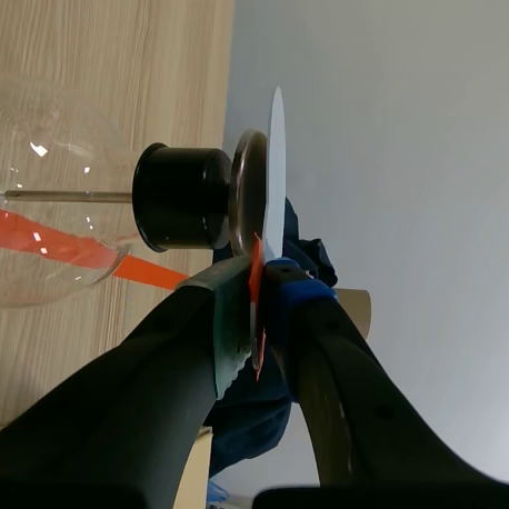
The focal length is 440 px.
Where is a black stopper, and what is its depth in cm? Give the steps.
Pixel: (179, 188)
Endpoints: (179, 247), (182, 147)
Span in the image = sqrt((182 - 179)^2 + (247 - 147)^2) = 100 px
Actual span: about 3.4 cm
Distance = focal length * actual span / span in the image = 440 * 3.4 / 100 = 15.0 cm
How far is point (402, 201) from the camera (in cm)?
103.9
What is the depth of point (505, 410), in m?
1.36
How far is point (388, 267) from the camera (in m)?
1.14
